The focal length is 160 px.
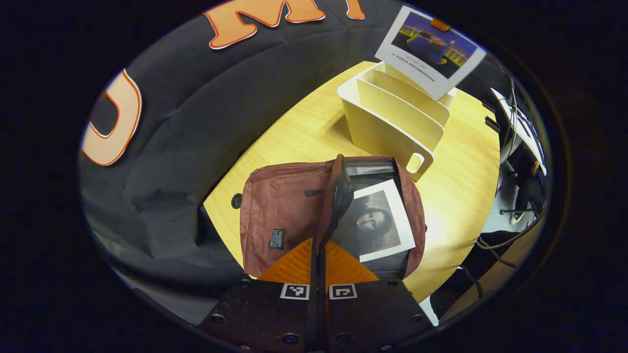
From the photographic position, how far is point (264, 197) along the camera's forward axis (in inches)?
13.45

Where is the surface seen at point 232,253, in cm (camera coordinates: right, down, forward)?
(-25.4, 26.5, 39.6)

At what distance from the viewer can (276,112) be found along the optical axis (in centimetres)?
50.0

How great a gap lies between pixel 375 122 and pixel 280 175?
0.793ft

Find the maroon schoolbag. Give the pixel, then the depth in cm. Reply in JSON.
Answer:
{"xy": [279, 211], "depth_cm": 33.4}

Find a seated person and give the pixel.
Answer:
(527,181)

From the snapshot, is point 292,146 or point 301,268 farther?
point 292,146

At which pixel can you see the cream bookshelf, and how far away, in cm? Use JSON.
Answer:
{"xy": [388, 128], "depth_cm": 25.3}

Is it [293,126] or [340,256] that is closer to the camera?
[340,256]

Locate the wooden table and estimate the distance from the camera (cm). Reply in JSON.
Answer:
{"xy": [303, 128], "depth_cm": 50.7}

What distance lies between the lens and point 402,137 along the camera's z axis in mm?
245

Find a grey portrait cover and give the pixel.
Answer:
[380, 222]

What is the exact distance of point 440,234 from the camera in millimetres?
260

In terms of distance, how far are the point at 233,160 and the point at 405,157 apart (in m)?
0.52

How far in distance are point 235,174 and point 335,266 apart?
515 mm

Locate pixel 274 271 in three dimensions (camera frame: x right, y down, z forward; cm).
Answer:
(-2.6, 7.0, 8.6)

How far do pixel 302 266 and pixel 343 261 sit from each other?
3.0 cm

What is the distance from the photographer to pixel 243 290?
0.185 ft

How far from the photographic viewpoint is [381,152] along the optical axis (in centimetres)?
35.1

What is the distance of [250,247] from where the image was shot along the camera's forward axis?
301mm

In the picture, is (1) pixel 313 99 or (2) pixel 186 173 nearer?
(2) pixel 186 173

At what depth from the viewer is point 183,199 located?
1.329 feet
